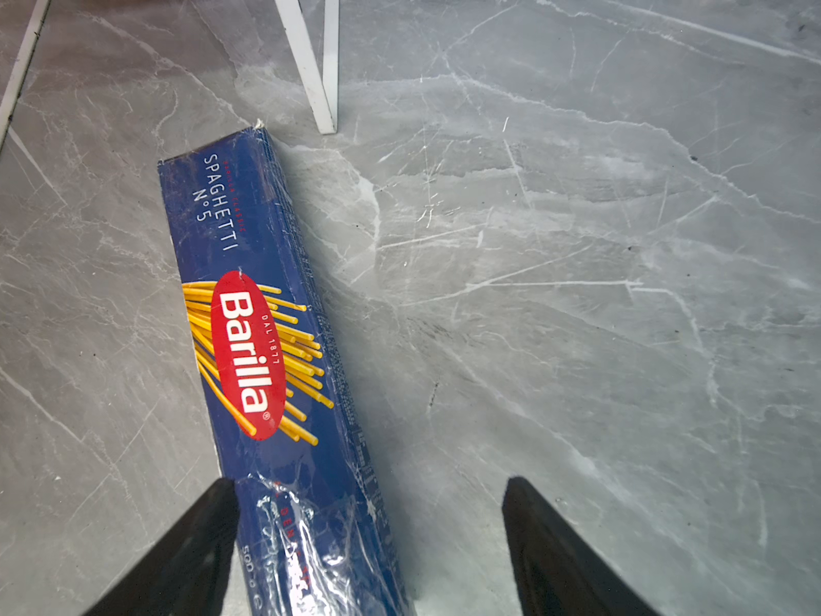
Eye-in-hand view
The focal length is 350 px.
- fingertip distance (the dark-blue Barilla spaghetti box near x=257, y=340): 10.2 centimeters
